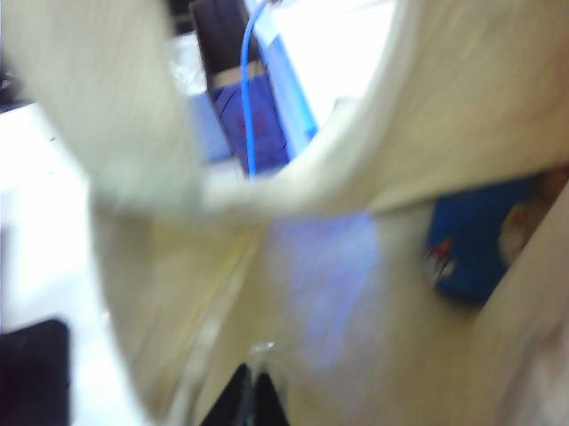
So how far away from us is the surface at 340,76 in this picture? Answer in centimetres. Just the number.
43.7
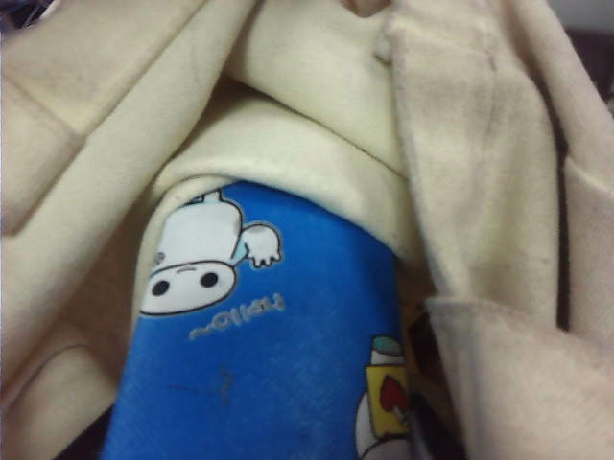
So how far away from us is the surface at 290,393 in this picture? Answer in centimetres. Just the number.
9.1
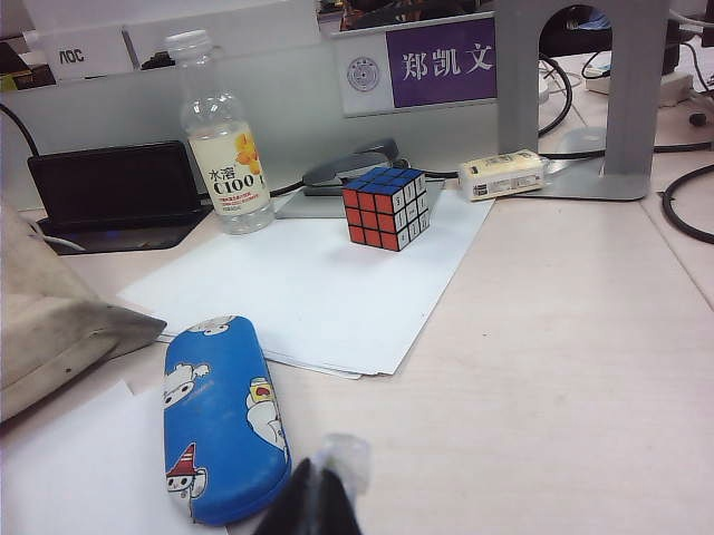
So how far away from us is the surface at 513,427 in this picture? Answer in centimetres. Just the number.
27.8
